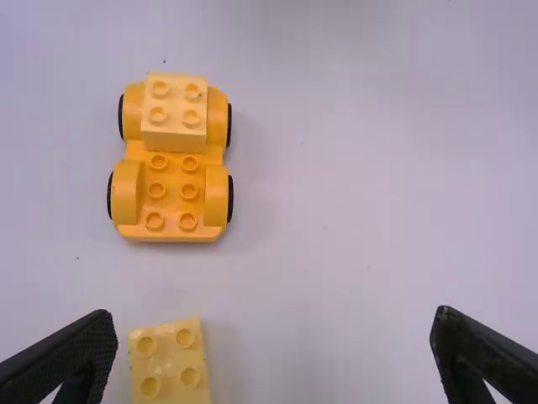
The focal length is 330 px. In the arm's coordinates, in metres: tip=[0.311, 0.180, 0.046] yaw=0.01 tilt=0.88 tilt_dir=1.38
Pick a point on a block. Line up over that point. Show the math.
Block: at (171, 362)
Spot straight below the gripper: (235, 335)
Offset right in the image ≈ -0.030 m
Offset up in the image ≈ -0.012 m
Image right, in the arm's axes = (cos(yaw), sin(yaw)) = (cos(0.01), sin(0.01)) = (1.000, 0.010)
Image up, in the arm's axes = (-sin(yaw), cos(yaw)) = (-0.010, 1.000)
Move = offset right × image right + offset up × image up = -0.030 × (1.000, 0.010) + (-0.012) × (-0.010, 1.000) = (-0.030, -0.012) m
Target = tip + move = (0.311, 0.180) + (-0.030, -0.012) = (0.281, 0.168) m
Distance to move = √((-0.030)² + (-0.012)²) = 0.032 m
Lined up before the move (within 0.02 m)? 0.032 ≥ 0.02, so no
